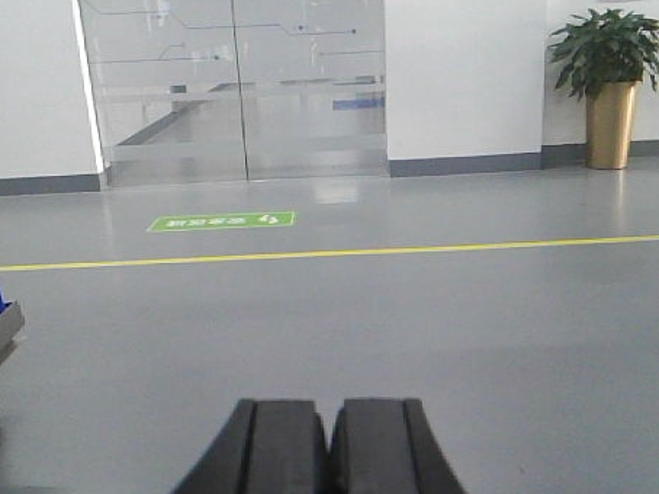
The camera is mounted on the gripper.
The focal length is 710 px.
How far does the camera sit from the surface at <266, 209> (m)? Approximately 3.768 m
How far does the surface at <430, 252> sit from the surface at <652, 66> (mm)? Approximately 2039 mm
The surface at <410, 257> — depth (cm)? Approximately 293.5 cm
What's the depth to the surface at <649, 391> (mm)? Approximately 1898 mm
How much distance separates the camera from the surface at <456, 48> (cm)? Approximately 411.3 cm
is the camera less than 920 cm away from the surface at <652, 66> Yes
